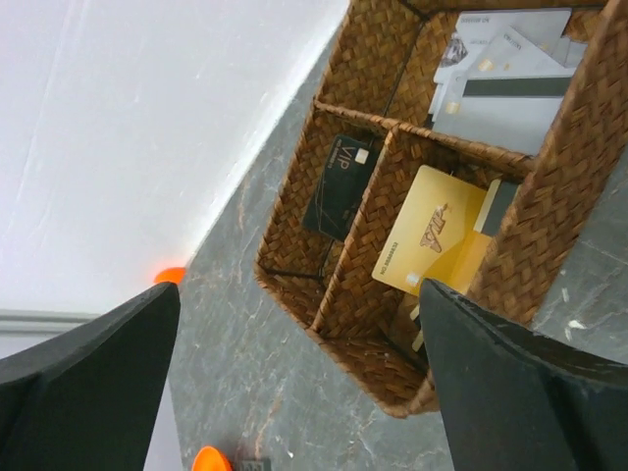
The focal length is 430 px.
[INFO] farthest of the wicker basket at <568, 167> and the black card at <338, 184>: The black card.
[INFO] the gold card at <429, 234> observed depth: 0.293 metres.
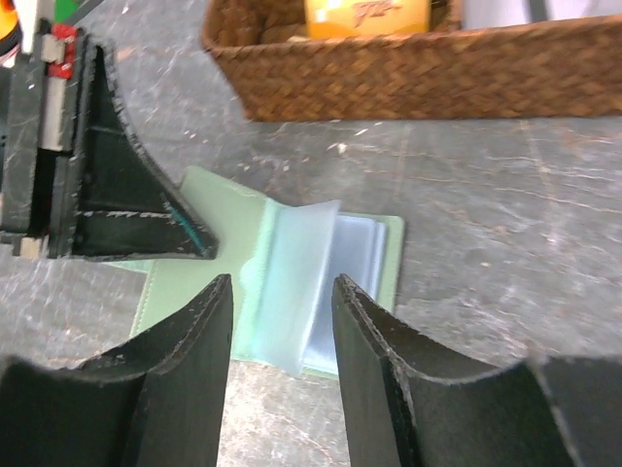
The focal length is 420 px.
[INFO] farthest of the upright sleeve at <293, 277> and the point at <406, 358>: The upright sleeve at <293, 277>.
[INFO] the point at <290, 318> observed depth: 0.235 metres.
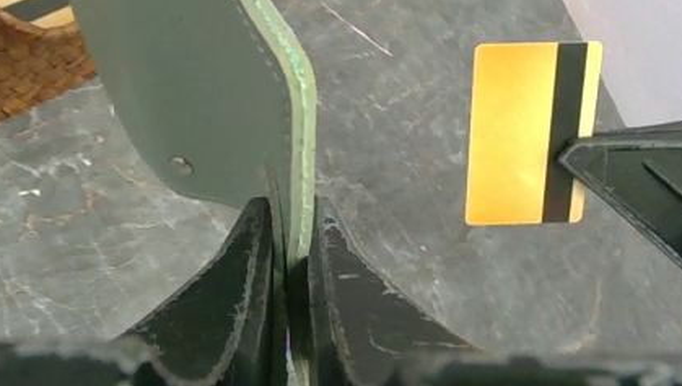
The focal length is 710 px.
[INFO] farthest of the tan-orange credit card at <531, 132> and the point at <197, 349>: The tan-orange credit card at <531, 132>.
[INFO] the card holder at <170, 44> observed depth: 0.152 metres.
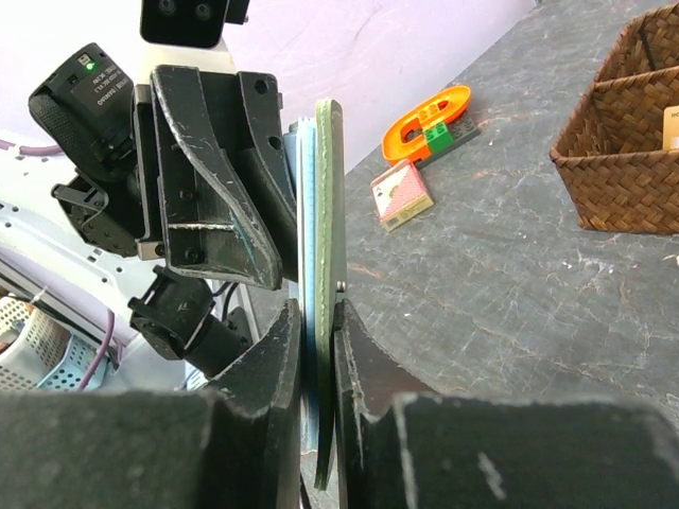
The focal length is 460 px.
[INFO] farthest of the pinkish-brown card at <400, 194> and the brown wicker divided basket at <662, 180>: The pinkish-brown card.
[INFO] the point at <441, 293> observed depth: 0.445 metres.
